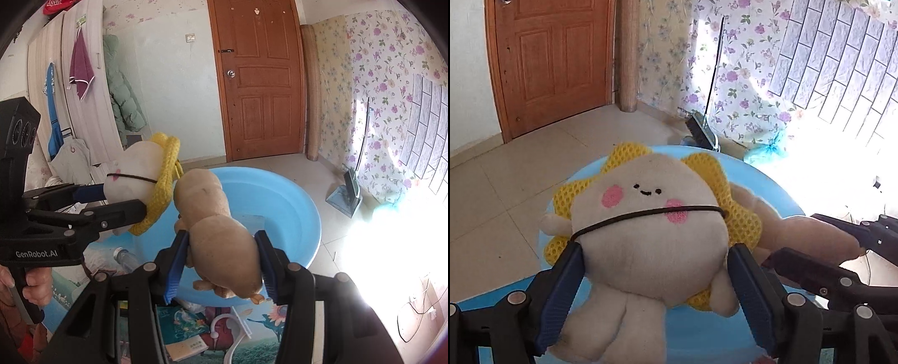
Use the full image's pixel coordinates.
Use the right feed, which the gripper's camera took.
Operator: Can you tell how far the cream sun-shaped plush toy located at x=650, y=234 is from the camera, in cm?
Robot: 9.3 cm
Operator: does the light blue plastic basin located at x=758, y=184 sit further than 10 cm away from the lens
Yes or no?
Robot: yes
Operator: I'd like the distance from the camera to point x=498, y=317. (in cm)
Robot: 5.7 cm
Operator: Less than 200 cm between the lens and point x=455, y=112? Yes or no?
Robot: yes
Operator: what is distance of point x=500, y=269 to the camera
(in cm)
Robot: 75.3 cm
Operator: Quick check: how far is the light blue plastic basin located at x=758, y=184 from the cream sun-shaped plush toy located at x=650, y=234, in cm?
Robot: 22.5 cm
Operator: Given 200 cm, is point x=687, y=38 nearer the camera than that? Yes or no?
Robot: yes
